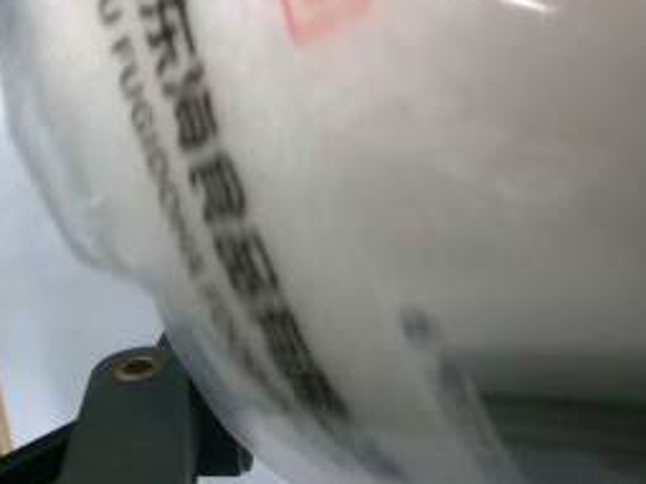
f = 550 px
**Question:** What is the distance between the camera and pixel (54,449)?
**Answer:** Pixel (54,449) sits about 7.2 centimeters away.

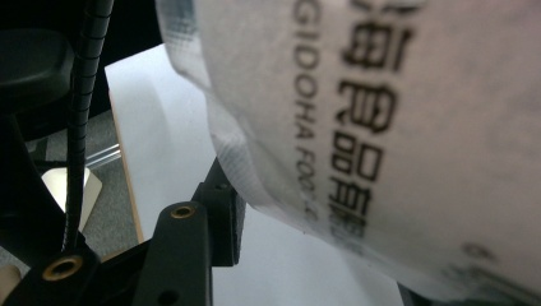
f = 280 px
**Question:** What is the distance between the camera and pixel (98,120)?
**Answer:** Pixel (98,120) sits about 126.6 centimeters away.

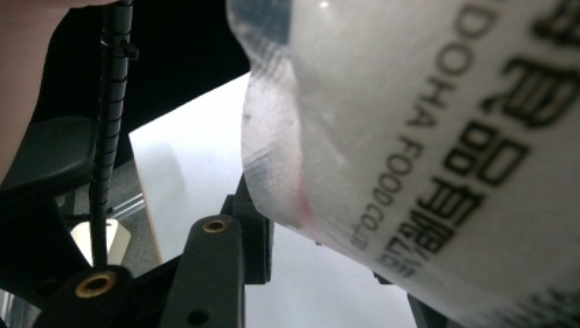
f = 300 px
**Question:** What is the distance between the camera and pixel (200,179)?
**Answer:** Pixel (200,179) sits about 29.8 centimeters away.

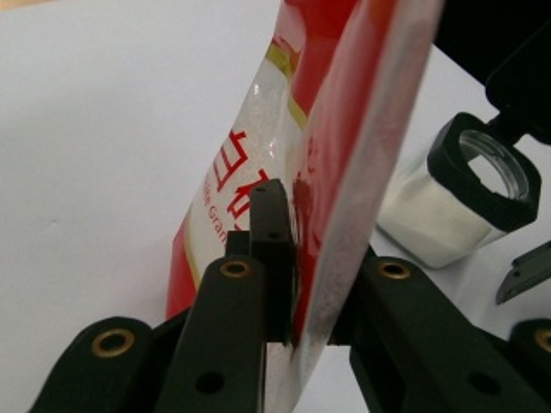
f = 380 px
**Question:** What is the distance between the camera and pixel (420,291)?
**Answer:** Pixel (420,291) sits about 7.1 centimeters away.

